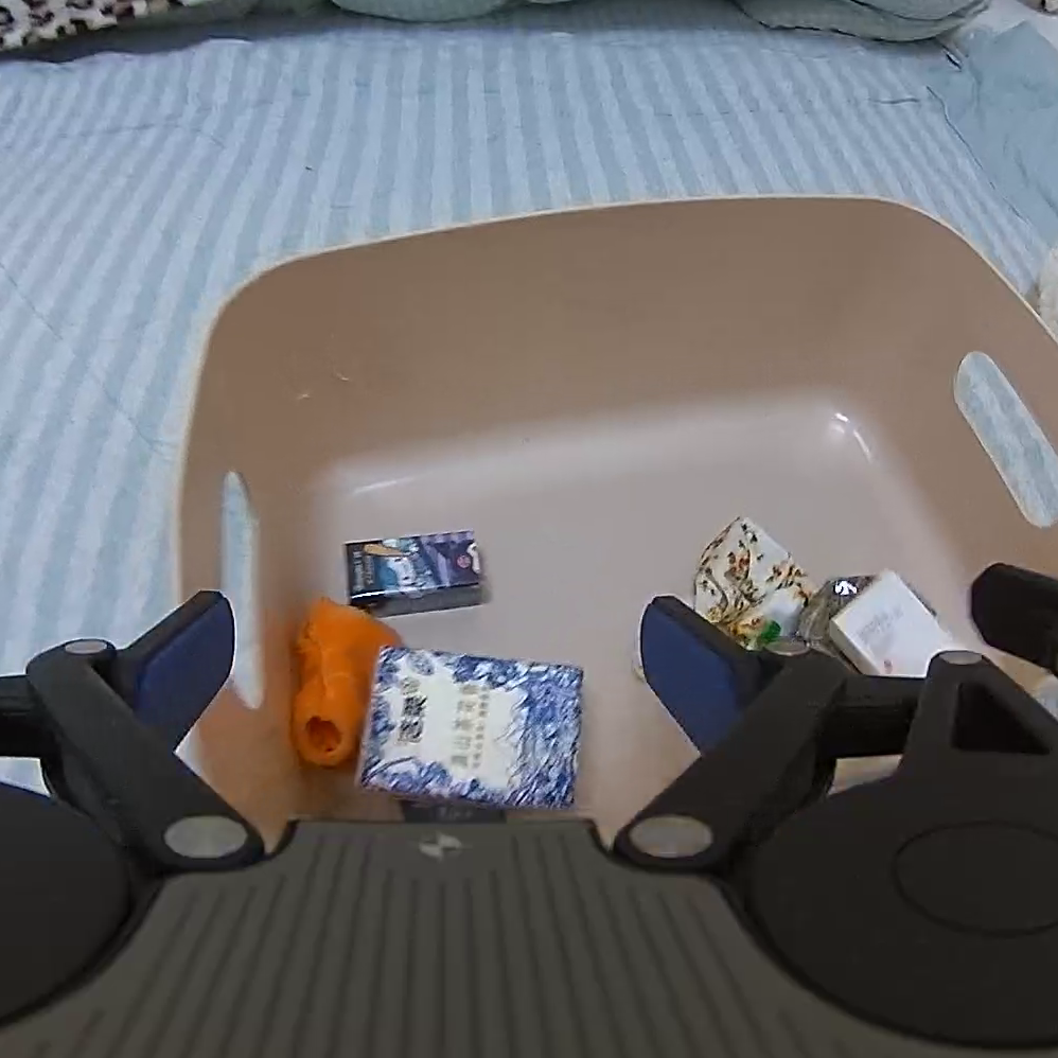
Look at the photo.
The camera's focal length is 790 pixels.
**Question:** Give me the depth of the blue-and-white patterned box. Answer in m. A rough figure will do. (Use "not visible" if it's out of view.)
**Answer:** Approximately 0.22 m.

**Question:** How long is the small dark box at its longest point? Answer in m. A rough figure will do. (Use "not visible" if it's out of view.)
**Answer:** I'd guess 0.05 m.

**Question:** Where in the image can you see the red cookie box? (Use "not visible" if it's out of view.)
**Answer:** not visible

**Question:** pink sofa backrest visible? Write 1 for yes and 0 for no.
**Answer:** 0

